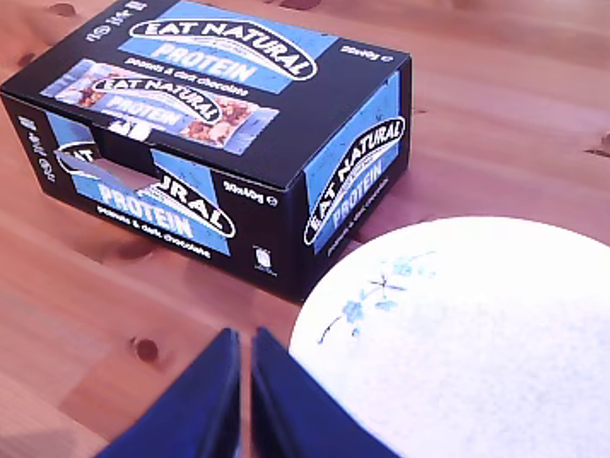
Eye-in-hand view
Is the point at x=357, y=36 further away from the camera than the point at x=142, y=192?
Yes.

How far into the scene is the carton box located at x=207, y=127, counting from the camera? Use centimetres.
Roughly 43.6 cm.

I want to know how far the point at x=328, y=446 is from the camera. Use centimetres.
About 9.2 cm.

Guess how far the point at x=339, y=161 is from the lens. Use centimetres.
That's 43.4 cm.

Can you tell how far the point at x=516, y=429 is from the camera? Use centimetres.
38.3 cm from the camera.

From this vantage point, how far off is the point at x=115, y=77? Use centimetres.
48.4 cm.

